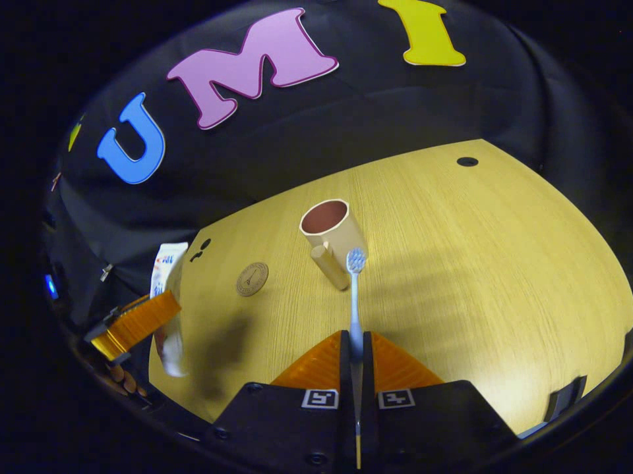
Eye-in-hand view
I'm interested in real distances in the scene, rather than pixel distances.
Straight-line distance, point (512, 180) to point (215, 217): 0.90 m.
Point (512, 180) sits 0.28 m from the camera.
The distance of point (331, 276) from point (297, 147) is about 0.40 m.
